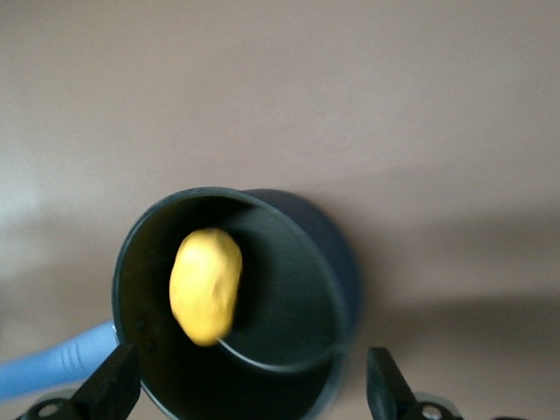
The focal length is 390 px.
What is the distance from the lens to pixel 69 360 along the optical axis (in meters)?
0.308

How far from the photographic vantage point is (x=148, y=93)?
360 mm

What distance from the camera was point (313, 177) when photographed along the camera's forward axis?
305 mm

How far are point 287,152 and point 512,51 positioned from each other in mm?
166

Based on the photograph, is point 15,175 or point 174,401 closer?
point 174,401

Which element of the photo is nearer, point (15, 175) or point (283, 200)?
point (283, 200)

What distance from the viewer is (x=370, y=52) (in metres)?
0.278

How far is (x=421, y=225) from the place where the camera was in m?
0.276

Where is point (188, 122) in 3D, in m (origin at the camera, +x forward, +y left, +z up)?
(0.346, 0.081, 0.078)

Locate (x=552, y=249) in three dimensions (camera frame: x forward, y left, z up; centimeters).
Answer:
(24.3, -17.3, -2.5)

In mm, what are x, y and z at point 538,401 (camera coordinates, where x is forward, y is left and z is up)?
(255, -173, -128)

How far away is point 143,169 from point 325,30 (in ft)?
0.679

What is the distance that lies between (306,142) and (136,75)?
18.1cm

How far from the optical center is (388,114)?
0.278 meters

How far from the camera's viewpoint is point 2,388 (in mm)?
327

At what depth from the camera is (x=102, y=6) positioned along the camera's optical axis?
0.371 m

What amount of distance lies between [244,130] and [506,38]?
19.6 cm

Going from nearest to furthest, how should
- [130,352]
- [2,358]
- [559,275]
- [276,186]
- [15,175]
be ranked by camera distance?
[130,352], [559,275], [276,186], [15,175], [2,358]

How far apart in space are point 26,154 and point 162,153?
19.3 centimetres

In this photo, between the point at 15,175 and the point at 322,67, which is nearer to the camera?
the point at 322,67

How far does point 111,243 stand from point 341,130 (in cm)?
26.0

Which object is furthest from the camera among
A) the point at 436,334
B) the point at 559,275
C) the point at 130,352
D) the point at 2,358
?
the point at 2,358

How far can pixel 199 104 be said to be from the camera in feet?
1.113
